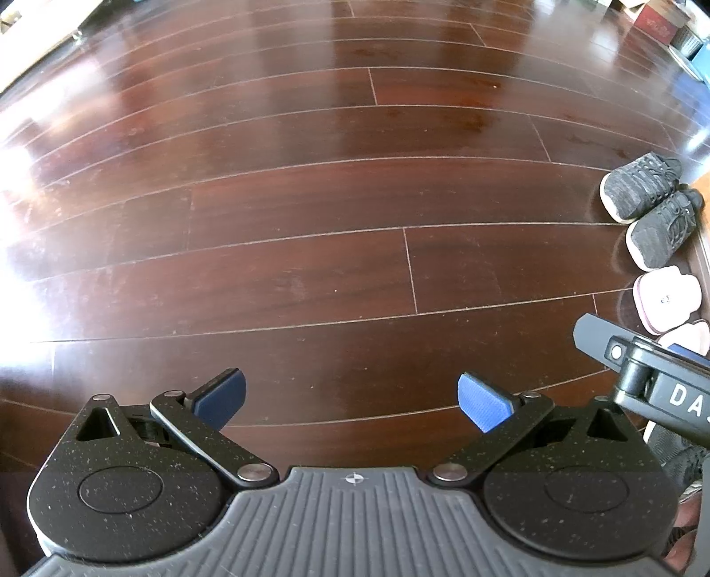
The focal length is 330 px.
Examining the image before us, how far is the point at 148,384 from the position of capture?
1.138ft

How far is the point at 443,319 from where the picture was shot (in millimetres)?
373

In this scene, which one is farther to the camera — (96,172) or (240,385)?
(96,172)

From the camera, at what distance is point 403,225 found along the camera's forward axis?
39.8 cm

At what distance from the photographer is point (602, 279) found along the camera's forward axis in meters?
0.40

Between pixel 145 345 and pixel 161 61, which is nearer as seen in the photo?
pixel 145 345

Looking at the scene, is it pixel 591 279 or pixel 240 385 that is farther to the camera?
pixel 591 279

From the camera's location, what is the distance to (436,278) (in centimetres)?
38.4

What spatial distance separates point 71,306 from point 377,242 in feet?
1.53

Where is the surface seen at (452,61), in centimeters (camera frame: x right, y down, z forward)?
(18.6, -44.9, 48.6)

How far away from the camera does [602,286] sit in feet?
1.30

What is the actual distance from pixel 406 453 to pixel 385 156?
0.38m

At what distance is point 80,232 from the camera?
38.9 cm

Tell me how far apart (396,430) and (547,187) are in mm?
412

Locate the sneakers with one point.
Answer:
[656, 212]

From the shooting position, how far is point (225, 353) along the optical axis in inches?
14.13

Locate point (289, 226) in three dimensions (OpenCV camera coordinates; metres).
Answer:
(-0.080, -0.090, 0.396)

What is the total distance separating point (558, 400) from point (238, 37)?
862mm
